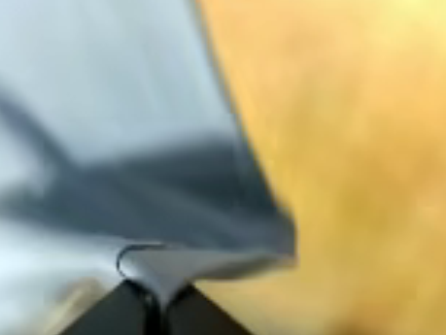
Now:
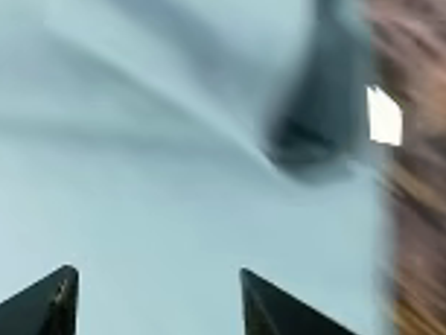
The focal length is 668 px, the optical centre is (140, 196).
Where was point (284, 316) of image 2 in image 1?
on the gripper
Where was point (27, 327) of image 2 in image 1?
on the gripper
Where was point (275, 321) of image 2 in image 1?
on the gripper
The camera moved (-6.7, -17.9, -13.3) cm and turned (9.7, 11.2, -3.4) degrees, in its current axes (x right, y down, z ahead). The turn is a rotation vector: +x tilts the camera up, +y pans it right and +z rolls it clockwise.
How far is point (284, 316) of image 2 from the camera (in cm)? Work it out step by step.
Match in image 1: it moves with the camera, so can't triangulate
Estimated depth ≈ 13.3 cm
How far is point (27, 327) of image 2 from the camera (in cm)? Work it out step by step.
Match in image 1: it moves with the camera, so can't triangulate
Estimated depth ≈ 12.6 cm
